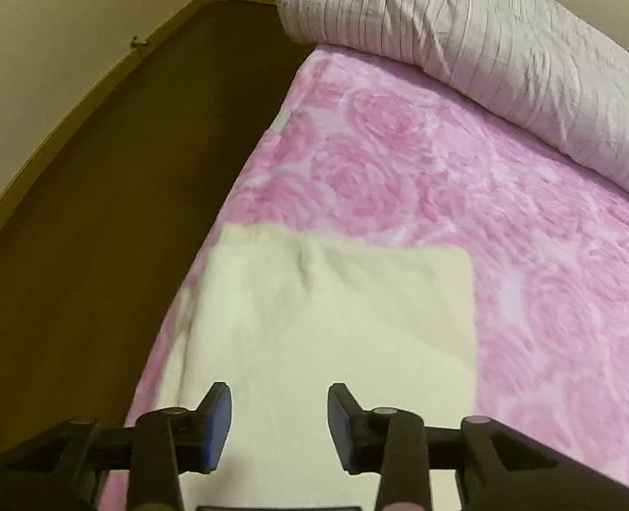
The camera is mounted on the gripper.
Q1. Depth to the spot at 16,473, please. Reply in plain English.
A1. The spot at 16,473 appears at a camera distance of 56 millimetres.

Q2. Order the spot at 245,9 and the spot at 47,162 by distance to the camera: which is closest? Reply in plain English.
A2. Depth-wise, of the spot at 245,9 and the spot at 47,162, the nearer is the spot at 47,162.

Q3. What's the distance between the spot at 628,351 and the spot at 81,139? Reply in plain English.
A3. The spot at 628,351 and the spot at 81,139 are 1509 millimetres apart.

